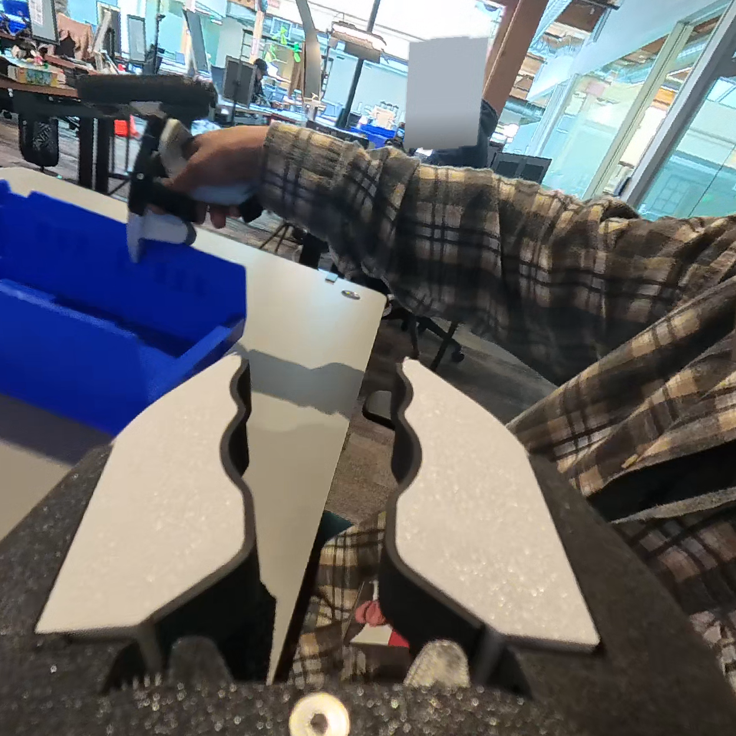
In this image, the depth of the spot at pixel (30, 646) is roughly five centimetres.
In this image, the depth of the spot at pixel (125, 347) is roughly thirty-two centimetres.
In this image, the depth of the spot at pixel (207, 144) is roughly forty-four centimetres.
